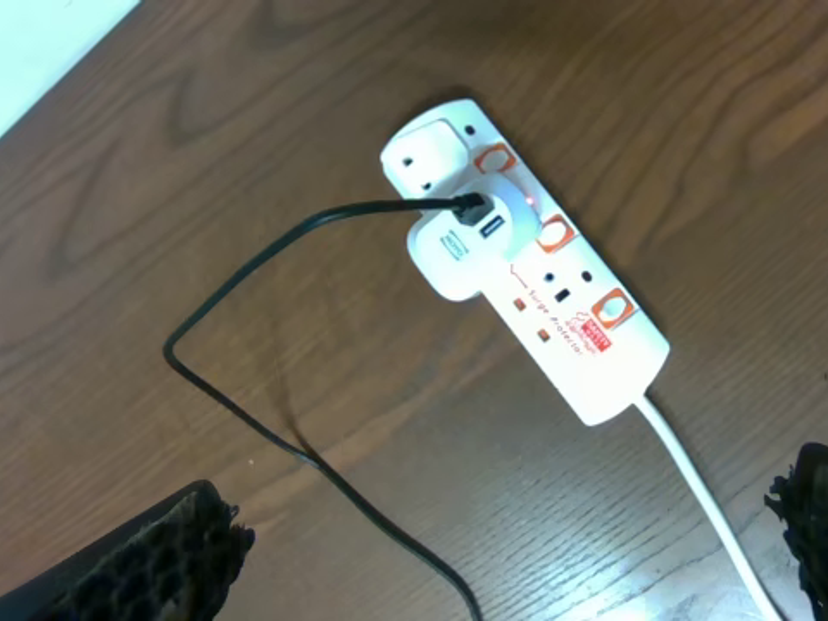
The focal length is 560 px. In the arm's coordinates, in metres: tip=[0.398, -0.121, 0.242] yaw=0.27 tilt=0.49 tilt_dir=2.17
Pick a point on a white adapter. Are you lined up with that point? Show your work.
White adapter: pixel (518, 257)
Spot straight below the gripper: (558, 384)
Gap right in the image ≈ -0.022 m
Gap up in the image ≈ 0.071 m
Image right, in the arm's axes = (cos(yaw), sin(yaw)) = (cos(0.27), sin(0.27)) = (0.964, 0.267)
Image up, in the arm's axes = (-sin(yaw), cos(yaw)) = (-0.267, 0.964)
Move = gap right × image right + gap up × image up = -0.022 × (0.964, 0.267) + 0.071 × (-0.267, 0.964) = (-0.040, 0.063) m
Goal = tip + move = (0.398, -0.121) + (-0.040, 0.063) = (0.358, -0.058) m
Length of the move = √((-0.040)² + 0.063²) = 0.075 m
Lined up (within 0.02 m)? 0.075 ≥ 0.02, so no
